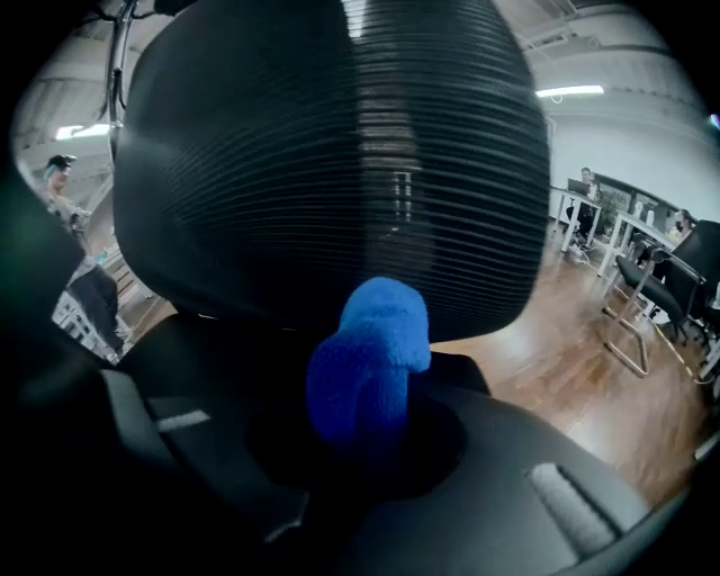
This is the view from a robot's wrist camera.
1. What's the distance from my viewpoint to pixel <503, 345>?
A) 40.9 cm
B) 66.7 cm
B
